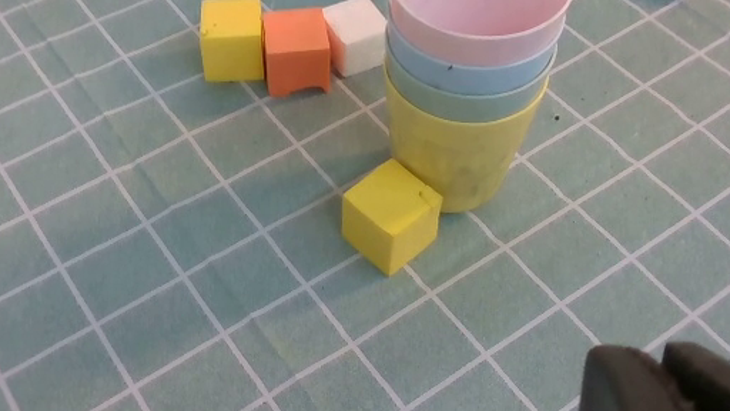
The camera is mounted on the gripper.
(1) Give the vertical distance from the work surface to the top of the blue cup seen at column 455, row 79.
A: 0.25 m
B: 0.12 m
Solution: B
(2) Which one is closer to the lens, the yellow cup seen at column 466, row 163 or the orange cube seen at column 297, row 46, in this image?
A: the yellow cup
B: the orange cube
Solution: A
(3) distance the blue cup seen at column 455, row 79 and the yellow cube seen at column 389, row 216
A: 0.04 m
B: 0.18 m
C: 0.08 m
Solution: C
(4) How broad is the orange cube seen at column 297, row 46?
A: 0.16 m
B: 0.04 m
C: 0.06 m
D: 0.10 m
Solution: B
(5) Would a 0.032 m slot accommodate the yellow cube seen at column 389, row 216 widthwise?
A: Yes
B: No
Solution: B
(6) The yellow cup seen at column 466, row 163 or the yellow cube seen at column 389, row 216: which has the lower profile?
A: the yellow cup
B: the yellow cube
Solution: B
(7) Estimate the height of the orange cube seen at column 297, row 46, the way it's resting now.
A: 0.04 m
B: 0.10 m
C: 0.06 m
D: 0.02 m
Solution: A
